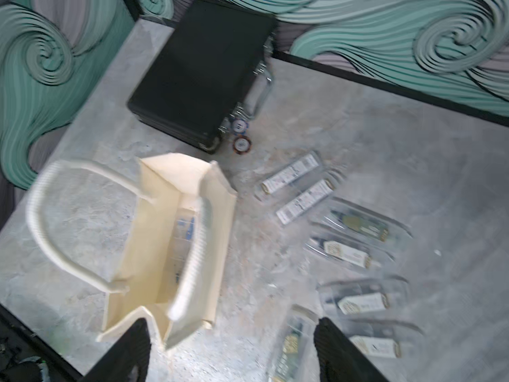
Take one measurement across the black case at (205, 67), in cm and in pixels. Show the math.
Actual size ~ 21.3 cm
Edge pixels: (165, 45), (248, 91)
Size in the image = sqrt((248 - 165)**2 + (91 - 45)**2) = 95 px
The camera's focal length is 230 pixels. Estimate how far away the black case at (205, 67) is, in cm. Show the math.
Distance from the camera = focal length * actual size / size in the image = 230 * 21.3 / 95 = 51.6 cm
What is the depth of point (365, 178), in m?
0.425
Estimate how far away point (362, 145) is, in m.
0.449
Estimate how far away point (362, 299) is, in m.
0.372
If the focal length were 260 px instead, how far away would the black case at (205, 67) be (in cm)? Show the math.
Distance from the camera = focal length * actual size / size in the image = 260 * 21.3 / 95 = 58.3 cm
